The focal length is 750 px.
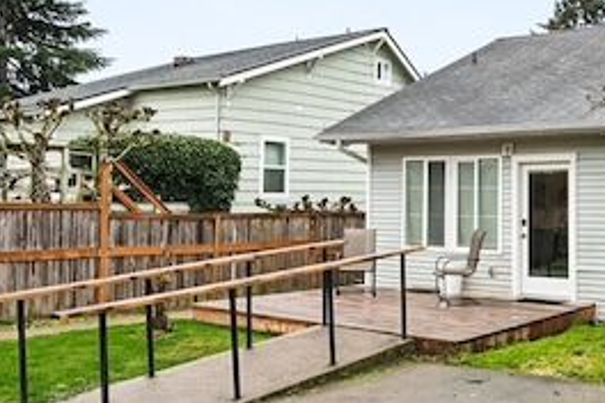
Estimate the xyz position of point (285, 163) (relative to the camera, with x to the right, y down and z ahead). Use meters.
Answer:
(-0.27, -0.78, 15.95)

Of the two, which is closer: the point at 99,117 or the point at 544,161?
the point at 544,161

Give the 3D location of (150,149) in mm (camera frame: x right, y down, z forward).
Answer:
(-2485, -876, 13571)

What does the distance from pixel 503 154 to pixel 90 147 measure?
7.44 metres

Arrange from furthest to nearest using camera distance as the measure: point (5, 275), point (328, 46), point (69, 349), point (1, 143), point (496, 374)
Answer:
1. point (328, 46)
2. point (1, 143)
3. point (5, 275)
4. point (69, 349)
5. point (496, 374)

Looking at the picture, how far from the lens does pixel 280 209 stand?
44.8 ft

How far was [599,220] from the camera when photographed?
9.07m

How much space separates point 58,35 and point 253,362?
98.0ft

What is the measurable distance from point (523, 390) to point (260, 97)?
1045 cm

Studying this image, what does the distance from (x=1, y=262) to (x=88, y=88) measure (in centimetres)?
1040

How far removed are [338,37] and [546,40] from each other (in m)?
5.65

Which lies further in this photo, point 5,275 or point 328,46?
point 328,46

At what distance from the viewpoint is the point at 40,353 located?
8.18 meters

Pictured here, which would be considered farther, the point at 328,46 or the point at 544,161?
the point at 328,46

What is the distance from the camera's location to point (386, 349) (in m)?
7.19

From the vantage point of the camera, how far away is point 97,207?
11.0 metres

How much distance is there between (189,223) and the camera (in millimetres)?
11830

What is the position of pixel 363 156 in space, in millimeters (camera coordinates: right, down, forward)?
(1000, -705, 11899)

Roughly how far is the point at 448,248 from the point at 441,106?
2.20 m

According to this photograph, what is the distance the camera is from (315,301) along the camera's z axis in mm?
10154

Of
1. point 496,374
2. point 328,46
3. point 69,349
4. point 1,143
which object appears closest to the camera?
point 496,374

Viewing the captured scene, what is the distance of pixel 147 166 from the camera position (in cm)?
1354

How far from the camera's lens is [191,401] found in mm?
5991
